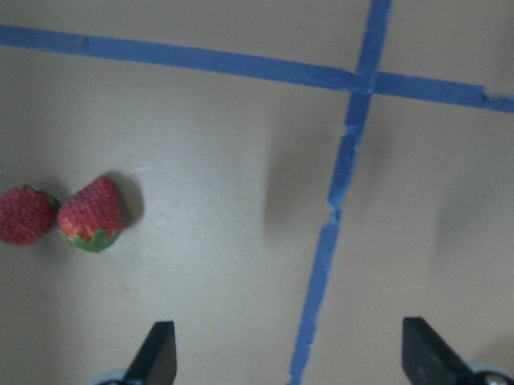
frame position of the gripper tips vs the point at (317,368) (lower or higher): higher
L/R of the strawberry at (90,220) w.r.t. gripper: left
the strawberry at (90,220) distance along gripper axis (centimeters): 2.6
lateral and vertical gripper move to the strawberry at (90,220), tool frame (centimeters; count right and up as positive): (-9.5, 4.2)
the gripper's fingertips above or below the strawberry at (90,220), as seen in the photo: below
